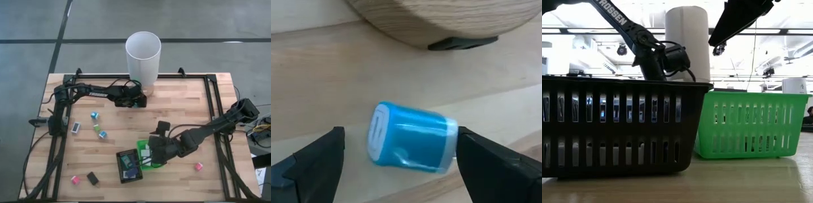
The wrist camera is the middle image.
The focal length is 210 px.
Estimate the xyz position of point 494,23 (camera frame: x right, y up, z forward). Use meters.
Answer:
(0.036, 0.033, 0.093)

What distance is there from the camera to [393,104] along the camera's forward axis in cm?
9.4

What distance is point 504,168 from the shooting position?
0.073 meters

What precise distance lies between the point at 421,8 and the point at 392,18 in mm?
15

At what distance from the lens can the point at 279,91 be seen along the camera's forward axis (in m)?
0.089

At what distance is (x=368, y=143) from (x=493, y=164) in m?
0.055

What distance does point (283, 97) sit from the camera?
0.090 m

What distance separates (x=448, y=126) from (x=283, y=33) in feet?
0.279

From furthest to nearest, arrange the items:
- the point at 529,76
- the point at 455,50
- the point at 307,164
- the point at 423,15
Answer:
1. the point at 529,76
2. the point at 455,50
3. the point at 423,15
4. the point at 307,164

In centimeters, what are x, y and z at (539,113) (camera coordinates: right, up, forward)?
(8.8, -0.8, 15.4)

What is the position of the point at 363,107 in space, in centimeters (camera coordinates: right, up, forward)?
(-2.2, -0.3, 10.6)

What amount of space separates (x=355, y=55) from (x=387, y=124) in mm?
39

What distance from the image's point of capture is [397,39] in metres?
0.110

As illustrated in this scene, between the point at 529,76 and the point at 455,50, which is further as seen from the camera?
the point at 529,76

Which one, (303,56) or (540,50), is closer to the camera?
(303,56)

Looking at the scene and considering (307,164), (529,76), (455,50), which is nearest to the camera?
(307,164)

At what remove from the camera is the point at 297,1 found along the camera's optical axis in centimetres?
9.0

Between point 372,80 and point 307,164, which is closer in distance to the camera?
point 307,164

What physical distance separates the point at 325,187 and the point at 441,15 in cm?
8.0

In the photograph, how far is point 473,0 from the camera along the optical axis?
87mm

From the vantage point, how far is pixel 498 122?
141 mm

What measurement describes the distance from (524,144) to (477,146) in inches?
3.17

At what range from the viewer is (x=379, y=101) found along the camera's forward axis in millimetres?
109
